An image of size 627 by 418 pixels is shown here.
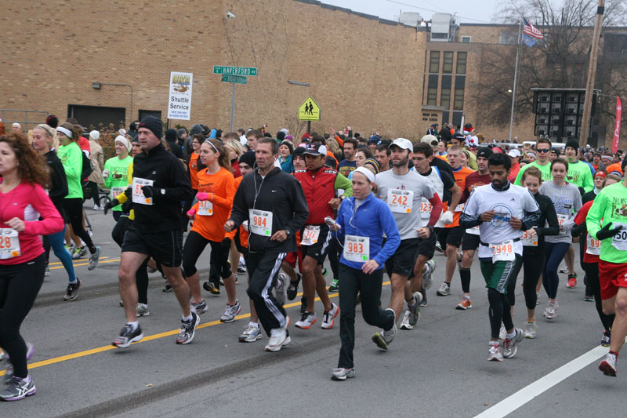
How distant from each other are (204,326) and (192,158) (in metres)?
3.40

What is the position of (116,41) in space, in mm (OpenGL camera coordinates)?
(-9007, 7628, -32688)

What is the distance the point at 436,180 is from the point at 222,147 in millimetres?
2476

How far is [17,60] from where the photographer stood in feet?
107

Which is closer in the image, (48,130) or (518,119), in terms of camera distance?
(48,130)

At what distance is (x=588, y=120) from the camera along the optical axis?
25266 mm

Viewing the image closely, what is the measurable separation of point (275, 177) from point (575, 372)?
336 centimetres

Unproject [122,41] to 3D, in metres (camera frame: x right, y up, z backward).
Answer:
(-8.73, 7.64, -32.72)

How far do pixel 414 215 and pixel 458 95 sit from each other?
7052 cm

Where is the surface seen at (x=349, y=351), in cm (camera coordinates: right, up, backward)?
(30, -121, -609)

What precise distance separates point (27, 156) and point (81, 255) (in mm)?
6674

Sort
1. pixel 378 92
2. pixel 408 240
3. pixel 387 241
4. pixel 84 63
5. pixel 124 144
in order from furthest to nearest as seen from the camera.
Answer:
pixel 378 92
pixel 84 63
pixel 124 144
pixel 408 240
pixel 387 241

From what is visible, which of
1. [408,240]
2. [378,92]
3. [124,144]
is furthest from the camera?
[378,92]

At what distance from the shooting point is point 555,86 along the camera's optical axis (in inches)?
2395

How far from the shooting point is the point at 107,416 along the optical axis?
502 centimetres

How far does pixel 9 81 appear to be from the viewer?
32875 millimetres

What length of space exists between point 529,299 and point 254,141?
6425 millimetres

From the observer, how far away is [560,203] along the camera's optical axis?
9250 millimetres

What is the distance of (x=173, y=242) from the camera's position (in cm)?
689

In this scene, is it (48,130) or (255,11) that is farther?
(255,11)

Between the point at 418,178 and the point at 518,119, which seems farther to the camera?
the point at 518,119

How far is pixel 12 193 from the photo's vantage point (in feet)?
17.5

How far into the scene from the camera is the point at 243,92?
117ft
